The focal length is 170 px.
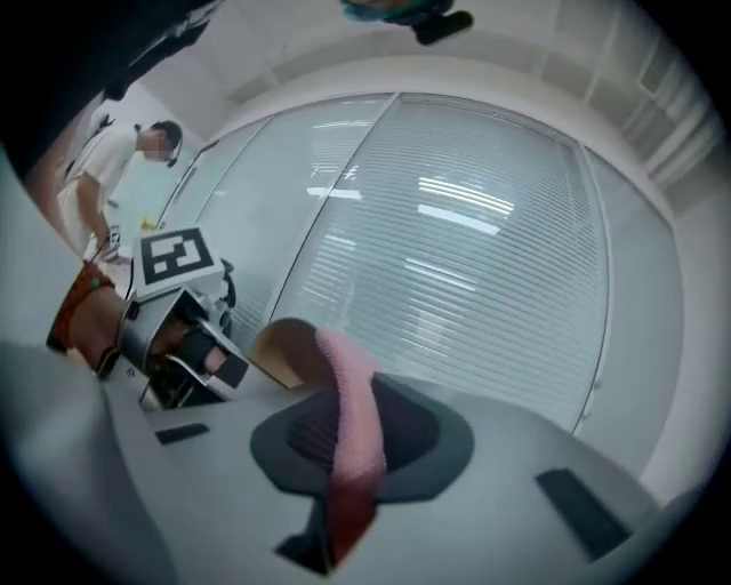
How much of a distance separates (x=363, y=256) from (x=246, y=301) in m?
0.482

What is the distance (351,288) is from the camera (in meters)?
0.505

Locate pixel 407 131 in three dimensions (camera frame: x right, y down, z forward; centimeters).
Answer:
(18.4, -69.5, 58.9)

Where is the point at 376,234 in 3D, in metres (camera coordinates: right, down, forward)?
(0.034, -0.171, 0.520)

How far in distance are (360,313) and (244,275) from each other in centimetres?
50.6

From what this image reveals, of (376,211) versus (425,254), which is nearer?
(425,254)

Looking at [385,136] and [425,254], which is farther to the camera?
[385,136]

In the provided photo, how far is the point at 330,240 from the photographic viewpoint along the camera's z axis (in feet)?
1.810

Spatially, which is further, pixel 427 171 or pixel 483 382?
pixel 427 171

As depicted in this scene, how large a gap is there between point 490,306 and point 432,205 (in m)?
0.352

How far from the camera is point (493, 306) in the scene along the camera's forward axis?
0.401 metres

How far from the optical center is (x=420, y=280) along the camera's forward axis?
18.27 inches

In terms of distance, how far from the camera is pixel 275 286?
55.6 cm

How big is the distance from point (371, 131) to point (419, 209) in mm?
515

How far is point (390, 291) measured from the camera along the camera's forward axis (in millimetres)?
478

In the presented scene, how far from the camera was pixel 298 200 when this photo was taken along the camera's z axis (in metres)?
0.625

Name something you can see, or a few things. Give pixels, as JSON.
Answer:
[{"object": "bowl", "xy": [278, 349]}, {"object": "pink cloth", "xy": [348, 417]}]

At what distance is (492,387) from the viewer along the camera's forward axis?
1.178 ft
